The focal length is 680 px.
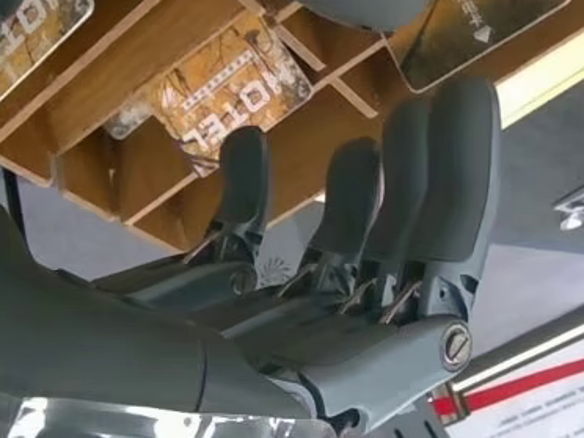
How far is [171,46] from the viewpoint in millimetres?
225

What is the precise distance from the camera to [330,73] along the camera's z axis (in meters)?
0.211

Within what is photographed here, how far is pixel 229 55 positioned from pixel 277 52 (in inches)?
0.64

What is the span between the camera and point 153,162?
259mm

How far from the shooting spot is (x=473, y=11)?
0.606 ft

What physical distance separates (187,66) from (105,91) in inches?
1.25

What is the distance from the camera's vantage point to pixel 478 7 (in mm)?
184

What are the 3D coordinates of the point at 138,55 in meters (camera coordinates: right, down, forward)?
(-0.049, -0.054, 0.234)

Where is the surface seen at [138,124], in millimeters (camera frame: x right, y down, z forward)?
(-55, -35, 265)

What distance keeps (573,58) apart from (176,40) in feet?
1.255

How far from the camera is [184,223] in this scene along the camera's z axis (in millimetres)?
283

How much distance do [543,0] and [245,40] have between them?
0.305ft

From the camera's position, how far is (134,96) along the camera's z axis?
0.773 ft

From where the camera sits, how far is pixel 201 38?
8.60 inches

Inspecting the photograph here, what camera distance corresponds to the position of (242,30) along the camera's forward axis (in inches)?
8.55

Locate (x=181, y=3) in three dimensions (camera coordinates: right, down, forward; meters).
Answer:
(-0.034, -0.069, 0.225)
